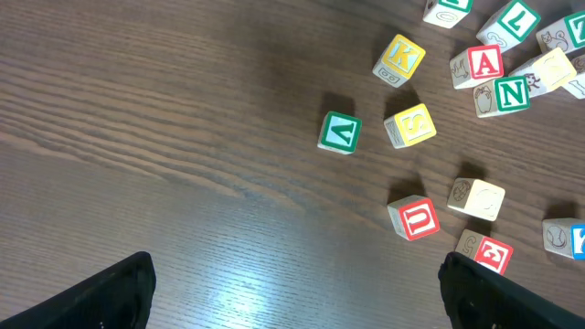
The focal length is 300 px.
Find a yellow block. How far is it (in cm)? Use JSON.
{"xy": [403, 56], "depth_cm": 26.0}
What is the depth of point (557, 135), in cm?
29.2
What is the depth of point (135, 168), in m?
0.283
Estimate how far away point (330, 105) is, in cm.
28.8
